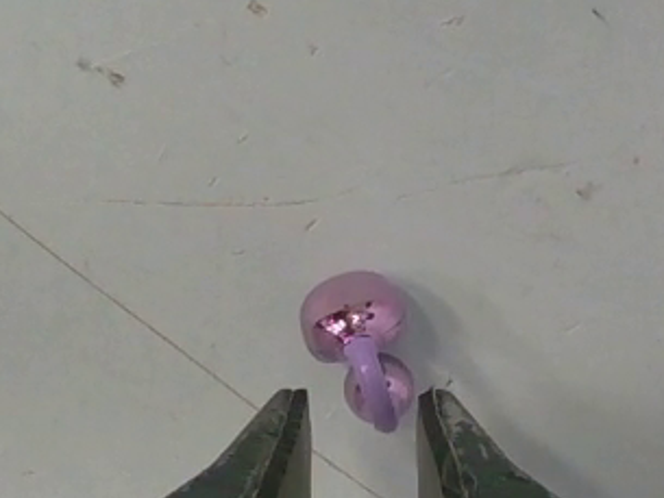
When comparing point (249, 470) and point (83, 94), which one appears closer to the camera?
point (249, 470)

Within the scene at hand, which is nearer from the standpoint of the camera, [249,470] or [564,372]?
[249,470]

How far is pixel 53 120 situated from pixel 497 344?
3.42 inches

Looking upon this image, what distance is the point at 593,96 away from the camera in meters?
0.157

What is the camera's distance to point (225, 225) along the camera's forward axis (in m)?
0.161

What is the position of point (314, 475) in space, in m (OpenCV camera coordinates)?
(-0.003, 0.044, 0.181)

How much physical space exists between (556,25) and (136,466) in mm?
110

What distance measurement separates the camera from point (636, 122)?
159 mm

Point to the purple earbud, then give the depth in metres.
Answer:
[358,320], 0.163 metres

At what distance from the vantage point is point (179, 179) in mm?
158

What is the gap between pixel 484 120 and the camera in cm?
15.8

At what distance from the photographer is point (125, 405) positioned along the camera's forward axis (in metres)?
0.173

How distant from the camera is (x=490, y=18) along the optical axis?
151mm

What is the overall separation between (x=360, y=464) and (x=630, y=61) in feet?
0.291

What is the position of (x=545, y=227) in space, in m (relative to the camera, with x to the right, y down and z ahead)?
(0.038, -0.004, 0.165)

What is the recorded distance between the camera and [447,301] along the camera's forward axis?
0.169 m

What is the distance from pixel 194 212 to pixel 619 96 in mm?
74

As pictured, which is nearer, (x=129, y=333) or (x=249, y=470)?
(x=249, y=470)
